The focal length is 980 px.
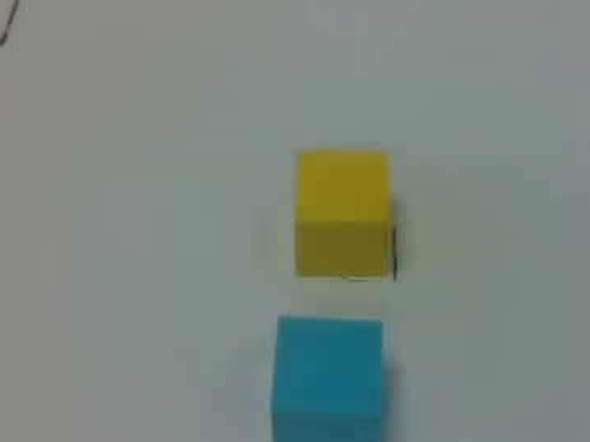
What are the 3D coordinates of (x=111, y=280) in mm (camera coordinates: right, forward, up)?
(-66, 363, -22)

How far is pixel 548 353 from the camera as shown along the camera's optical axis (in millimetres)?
339

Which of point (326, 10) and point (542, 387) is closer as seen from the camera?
point (542, 387)

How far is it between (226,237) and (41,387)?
0.285ft

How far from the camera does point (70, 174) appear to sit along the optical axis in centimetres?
39.8

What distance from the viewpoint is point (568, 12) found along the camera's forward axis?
462 mm

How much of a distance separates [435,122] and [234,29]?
105 millimetres

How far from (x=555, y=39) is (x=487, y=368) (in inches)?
7.22

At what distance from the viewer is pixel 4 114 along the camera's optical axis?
1.380 ft

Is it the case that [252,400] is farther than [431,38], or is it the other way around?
[431,38]

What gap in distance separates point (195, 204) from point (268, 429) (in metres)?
0.104

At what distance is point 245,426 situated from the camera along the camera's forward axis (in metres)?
0.322

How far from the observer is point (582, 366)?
336 millimetres

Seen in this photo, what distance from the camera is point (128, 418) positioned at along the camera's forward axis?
1.068 ft

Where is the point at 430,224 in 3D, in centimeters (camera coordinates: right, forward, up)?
(5.2, 37.8, -0.1)

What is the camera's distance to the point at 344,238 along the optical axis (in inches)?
13.59

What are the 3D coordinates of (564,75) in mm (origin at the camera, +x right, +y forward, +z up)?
(119, 434, 65)

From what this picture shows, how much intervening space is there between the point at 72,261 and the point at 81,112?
80mm

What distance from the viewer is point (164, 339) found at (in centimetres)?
34.6

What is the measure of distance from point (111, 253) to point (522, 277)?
153mm
